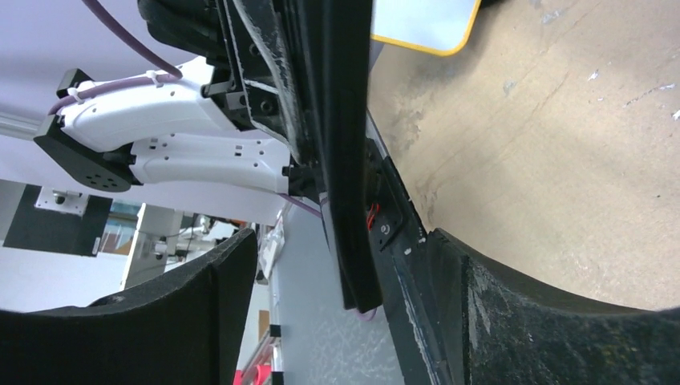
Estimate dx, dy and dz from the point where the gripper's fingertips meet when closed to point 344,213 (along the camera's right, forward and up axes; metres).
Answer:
(0.001, -0.038, 0.010)

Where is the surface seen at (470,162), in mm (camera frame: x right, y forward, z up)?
(135, 380, 39)

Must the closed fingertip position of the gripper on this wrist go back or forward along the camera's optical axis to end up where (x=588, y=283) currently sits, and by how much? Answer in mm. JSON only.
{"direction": "forward", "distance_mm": 98}

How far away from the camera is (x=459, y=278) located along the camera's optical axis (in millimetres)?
107

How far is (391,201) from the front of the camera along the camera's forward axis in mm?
491

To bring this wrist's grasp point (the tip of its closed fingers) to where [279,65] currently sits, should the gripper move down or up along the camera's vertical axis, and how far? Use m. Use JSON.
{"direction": "up", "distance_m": 0.071}

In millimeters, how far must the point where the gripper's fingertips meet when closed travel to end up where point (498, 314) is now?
79

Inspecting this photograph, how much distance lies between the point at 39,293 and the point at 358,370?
3.20 meters

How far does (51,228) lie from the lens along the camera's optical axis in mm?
1035

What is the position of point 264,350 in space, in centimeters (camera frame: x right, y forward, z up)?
(-20.0, 84.0, -36.7)

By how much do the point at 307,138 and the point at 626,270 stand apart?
0.23m

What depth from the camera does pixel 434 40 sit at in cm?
39.7

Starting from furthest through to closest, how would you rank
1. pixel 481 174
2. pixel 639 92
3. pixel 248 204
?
pixel 248 204 → pixel 481 174 → pixel 639 92

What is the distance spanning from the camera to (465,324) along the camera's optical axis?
10.2 centimetres

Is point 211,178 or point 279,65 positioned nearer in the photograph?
point 279,65

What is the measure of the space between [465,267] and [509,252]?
9.54 inches

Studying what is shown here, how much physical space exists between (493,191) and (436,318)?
0.15m

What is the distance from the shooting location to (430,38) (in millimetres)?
398

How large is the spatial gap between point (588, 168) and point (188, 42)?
0.32 metres

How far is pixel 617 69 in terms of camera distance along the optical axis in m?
0.26

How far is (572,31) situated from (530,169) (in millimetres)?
124

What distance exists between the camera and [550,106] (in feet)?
1.00

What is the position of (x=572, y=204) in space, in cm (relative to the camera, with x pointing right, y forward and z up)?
(17.7, 27.0, -0.5)

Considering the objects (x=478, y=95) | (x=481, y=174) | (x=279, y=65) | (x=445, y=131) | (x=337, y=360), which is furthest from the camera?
(x=337, y=360)

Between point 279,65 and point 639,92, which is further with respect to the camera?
point 639,92

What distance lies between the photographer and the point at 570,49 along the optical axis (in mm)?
297

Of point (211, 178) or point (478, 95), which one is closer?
point (478, 95)
